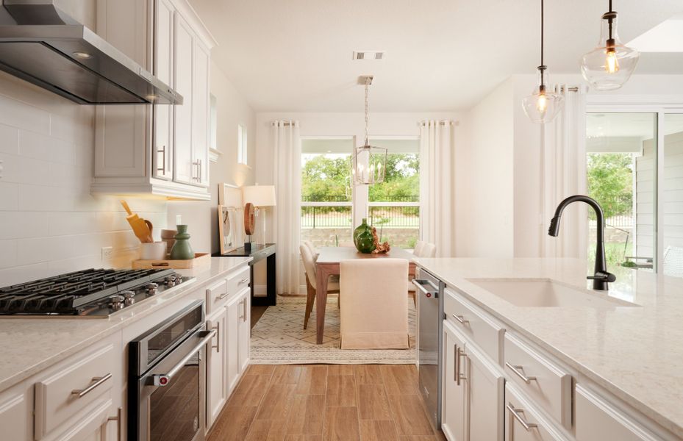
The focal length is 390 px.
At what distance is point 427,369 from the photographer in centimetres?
220

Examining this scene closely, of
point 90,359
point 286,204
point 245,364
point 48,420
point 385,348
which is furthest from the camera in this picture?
point 286,204

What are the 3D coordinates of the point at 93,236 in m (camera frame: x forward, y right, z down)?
(1.97, -1.27, 0.08)

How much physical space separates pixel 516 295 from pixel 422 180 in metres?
3.95

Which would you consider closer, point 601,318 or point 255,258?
point 601,318

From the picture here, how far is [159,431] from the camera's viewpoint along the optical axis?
133 cm

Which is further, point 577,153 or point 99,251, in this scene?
point 577,153

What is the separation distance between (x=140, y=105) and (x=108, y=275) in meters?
0.87

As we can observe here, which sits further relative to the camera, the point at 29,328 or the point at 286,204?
the point at 286,204

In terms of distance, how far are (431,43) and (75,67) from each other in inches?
110

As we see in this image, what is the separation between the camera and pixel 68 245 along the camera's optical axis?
180 centimetres

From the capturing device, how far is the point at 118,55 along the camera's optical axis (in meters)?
1.43

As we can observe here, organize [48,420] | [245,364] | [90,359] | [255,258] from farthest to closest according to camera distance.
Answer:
[255,258], [245,364], [90,359], [48,420]

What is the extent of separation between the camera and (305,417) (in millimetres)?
2254

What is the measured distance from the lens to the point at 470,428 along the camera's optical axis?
1.50 metres

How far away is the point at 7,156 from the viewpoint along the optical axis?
148 centimetres

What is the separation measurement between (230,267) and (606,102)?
4394 millimetres

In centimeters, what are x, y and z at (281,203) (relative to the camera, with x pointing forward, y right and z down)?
(559, -87, -25)

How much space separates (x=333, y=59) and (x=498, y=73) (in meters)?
1.77

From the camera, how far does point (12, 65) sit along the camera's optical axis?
1.41 metres

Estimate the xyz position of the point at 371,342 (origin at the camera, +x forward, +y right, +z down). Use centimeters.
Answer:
(329, 26, 104)

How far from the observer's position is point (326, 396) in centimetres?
252

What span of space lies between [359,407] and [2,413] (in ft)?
6.44
